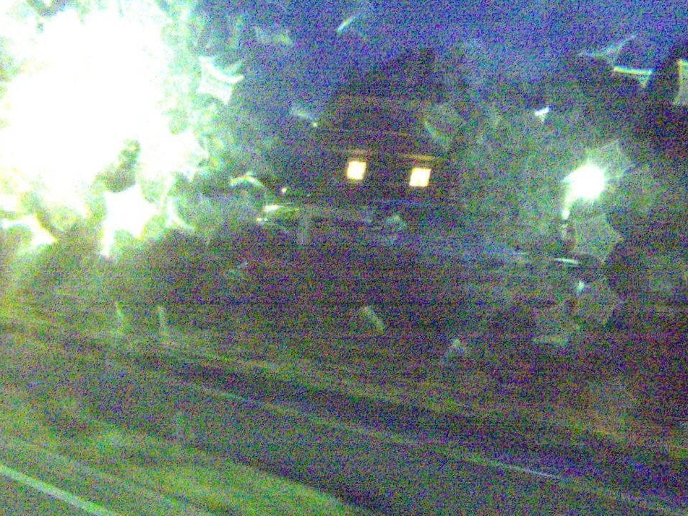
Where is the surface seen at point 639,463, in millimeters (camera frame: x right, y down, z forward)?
(4060, 2713, 9733)

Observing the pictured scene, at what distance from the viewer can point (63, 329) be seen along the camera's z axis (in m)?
13.9

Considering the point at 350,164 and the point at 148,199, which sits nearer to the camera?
the point at 148,199

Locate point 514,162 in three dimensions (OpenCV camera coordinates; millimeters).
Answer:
(16144, -8754, 68269)

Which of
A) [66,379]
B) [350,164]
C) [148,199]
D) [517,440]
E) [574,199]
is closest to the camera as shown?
[66,379]

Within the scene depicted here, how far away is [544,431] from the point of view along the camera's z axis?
37.1 feet

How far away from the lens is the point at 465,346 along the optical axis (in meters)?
12.0

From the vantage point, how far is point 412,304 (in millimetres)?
12344

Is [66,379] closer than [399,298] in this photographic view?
Yes

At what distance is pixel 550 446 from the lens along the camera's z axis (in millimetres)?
9917

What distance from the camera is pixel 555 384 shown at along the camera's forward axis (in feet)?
37.9

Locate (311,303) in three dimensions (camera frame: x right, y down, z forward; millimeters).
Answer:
(-599, 780, 12772)

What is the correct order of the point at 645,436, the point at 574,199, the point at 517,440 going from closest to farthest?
the point at 517,440, the point at 645,436, the point at 574,199

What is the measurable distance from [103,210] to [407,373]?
28.0ft

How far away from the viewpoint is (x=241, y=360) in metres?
12.9

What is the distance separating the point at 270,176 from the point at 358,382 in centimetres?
717

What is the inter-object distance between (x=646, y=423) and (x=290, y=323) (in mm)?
6084

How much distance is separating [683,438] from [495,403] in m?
2.84

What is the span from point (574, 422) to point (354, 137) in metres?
30.3

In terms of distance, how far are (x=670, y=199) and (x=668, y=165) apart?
107 inches

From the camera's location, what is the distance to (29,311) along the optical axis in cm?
1412

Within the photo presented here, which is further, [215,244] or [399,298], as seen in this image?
[215,244]

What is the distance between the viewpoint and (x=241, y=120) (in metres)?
16.0
